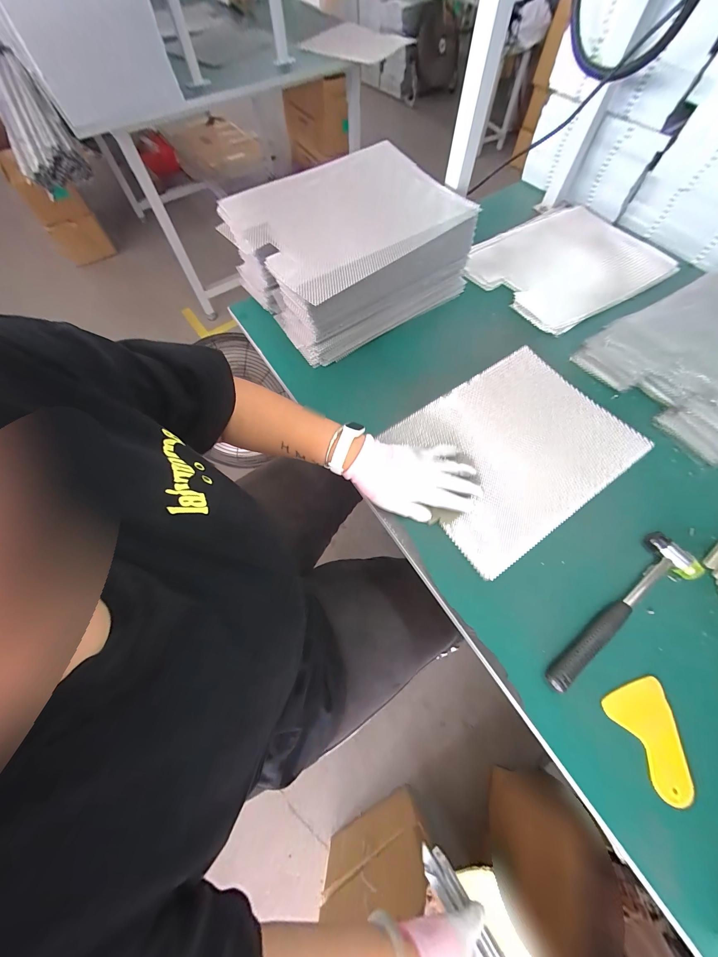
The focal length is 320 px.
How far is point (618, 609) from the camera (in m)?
0.359
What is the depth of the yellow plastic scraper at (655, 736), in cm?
33.5
